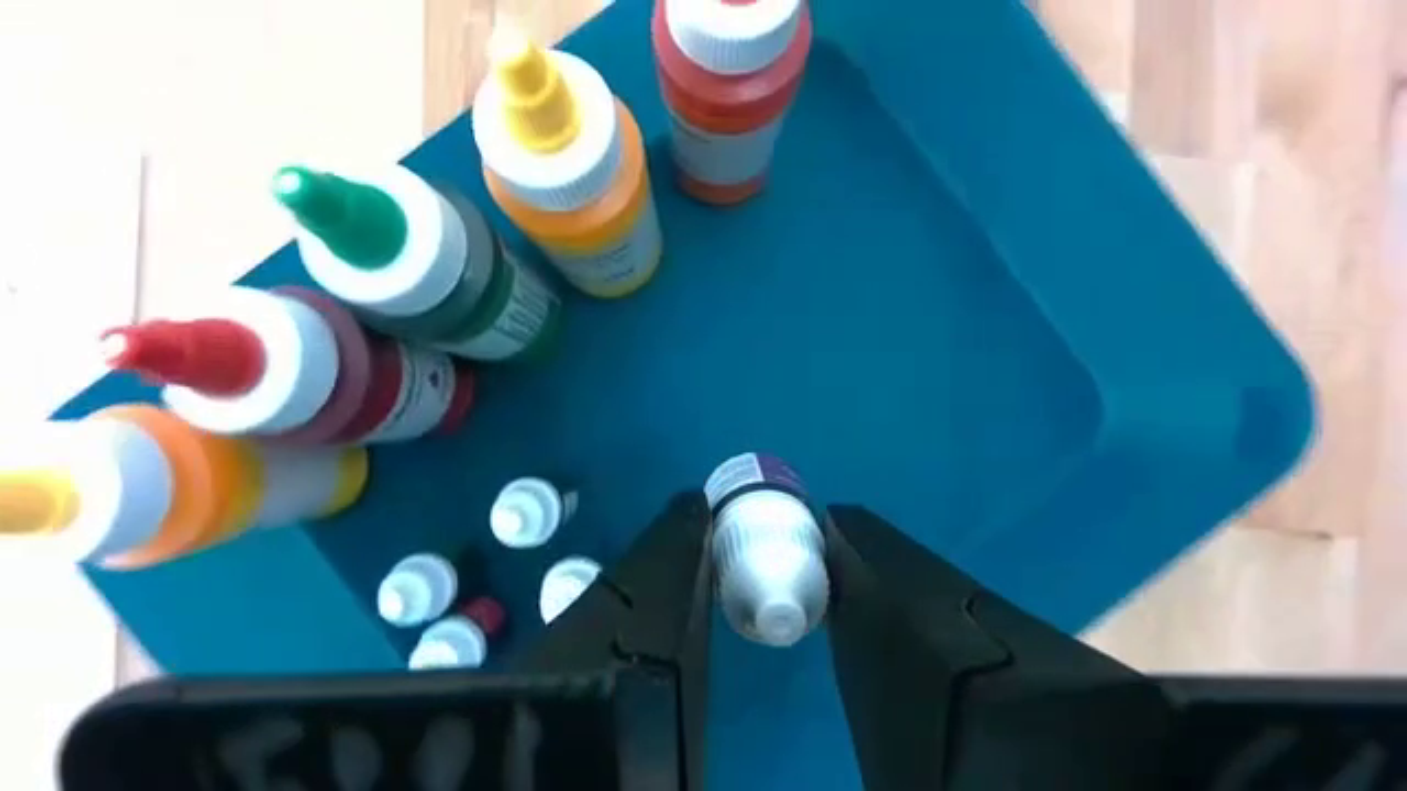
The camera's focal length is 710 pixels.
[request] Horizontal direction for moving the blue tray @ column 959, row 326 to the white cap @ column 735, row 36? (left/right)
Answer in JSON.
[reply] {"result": "left"}
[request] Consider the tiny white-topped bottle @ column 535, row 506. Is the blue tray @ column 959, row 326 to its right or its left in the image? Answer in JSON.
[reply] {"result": "right"}
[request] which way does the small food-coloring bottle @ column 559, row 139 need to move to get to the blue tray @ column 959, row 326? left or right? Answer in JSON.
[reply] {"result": "right"}
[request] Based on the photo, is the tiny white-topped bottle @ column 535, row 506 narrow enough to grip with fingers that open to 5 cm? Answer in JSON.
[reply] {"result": true}
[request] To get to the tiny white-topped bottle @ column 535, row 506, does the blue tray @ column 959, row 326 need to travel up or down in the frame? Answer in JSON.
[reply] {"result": "down"}
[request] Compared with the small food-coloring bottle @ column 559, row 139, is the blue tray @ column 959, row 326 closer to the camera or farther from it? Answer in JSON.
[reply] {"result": "farther"}
